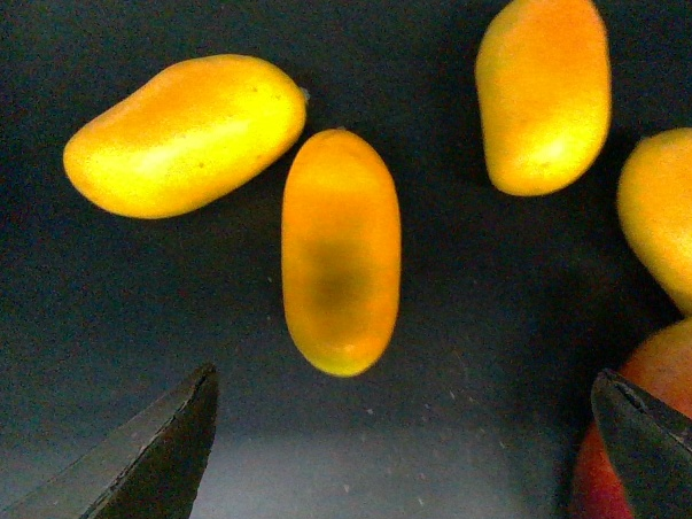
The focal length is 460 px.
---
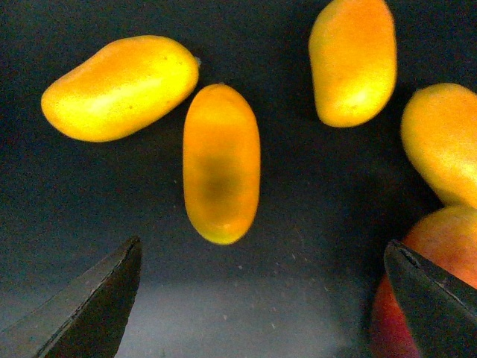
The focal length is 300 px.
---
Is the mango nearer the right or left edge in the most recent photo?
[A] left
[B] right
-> [A] left
